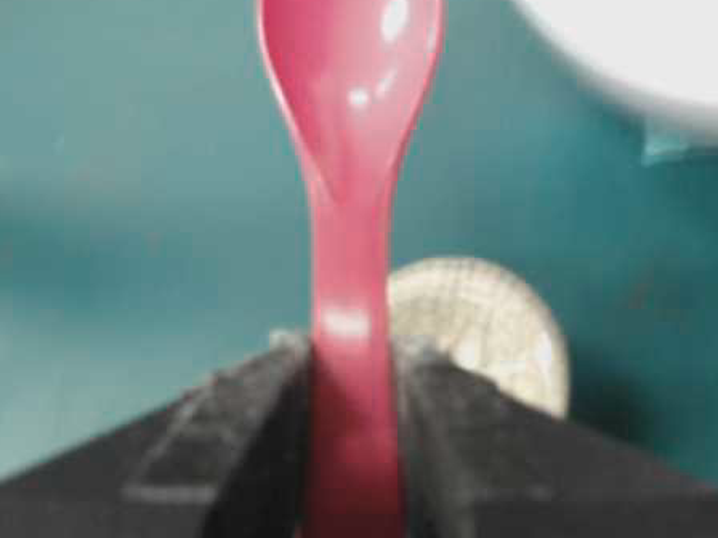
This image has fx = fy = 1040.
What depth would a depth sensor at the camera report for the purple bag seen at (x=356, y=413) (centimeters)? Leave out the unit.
not in the image
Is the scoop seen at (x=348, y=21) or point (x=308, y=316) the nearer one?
scoop seen at (x=348, y=21)
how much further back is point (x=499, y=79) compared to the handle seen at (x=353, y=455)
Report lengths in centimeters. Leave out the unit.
18.9
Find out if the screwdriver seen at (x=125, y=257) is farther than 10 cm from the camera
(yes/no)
not in view
